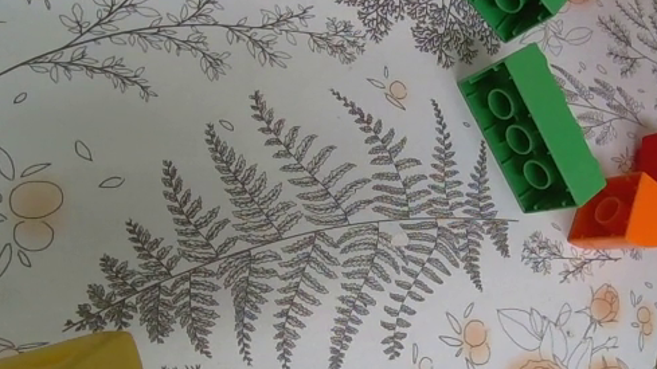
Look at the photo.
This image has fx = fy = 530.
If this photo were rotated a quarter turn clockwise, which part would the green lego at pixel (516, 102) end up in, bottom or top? Bottom.
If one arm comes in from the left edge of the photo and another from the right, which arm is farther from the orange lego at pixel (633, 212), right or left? Left.
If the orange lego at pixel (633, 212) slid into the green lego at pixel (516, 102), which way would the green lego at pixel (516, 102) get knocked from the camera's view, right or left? Left.
